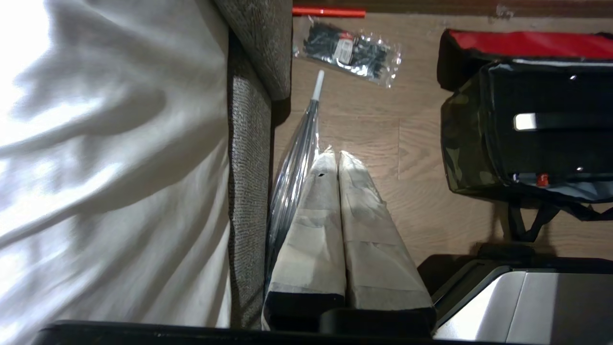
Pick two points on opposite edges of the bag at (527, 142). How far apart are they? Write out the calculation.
True span: about 32.7 cm
Endpoints: (527, 59), (527, 241)
Apparent span = 241 - 59 = 182 px
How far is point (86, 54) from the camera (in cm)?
13.8
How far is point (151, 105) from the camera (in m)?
0.184
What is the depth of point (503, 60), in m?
0.508
